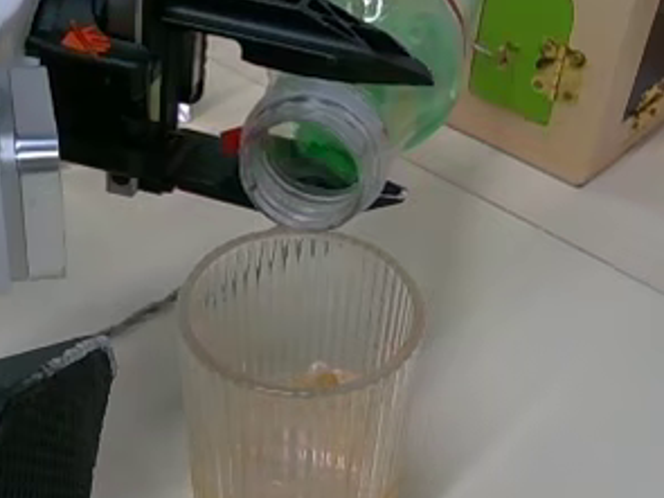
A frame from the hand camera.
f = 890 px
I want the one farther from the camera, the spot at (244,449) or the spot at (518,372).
the spot at (518,372)
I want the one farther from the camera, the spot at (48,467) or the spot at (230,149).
the spot at (230,149)
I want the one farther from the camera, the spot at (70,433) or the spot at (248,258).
the spot at (248,258)
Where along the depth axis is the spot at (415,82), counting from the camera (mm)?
261 mm
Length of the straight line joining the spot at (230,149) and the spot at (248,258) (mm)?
57 mm
